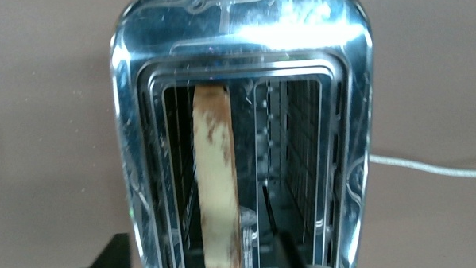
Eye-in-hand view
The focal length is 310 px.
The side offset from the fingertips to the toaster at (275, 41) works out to 3.8 cm right.
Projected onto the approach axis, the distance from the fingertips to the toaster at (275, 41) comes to 1.0 cm.
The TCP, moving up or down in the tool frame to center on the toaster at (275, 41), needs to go 10.6 cm up.
